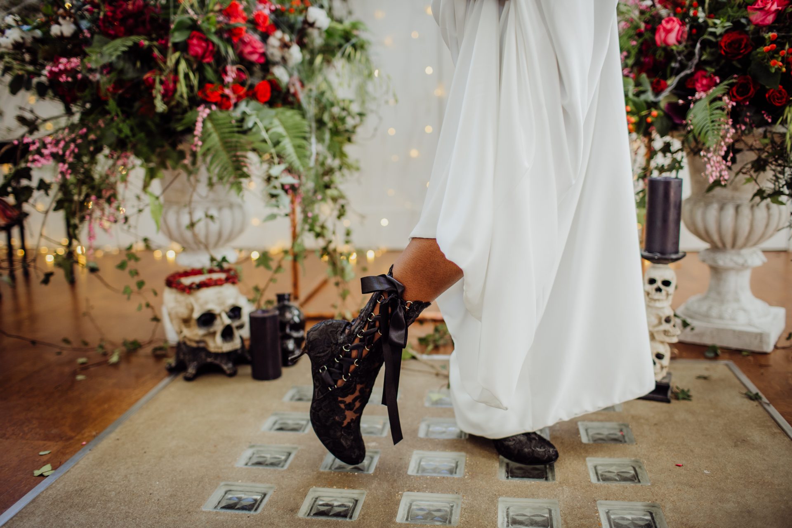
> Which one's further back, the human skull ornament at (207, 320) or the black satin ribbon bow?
the human skull ornament
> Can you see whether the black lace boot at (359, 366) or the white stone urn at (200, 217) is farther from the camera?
the white stone urn
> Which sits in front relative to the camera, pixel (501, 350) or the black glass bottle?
pixel (501, 350)
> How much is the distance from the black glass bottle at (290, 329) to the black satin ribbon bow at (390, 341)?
approximately 59 cm
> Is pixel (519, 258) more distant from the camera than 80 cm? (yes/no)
yes
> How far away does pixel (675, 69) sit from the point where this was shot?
approximately 187 cm
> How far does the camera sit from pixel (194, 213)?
approximately 199 cm
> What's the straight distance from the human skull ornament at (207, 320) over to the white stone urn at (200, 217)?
approximately 28 cm
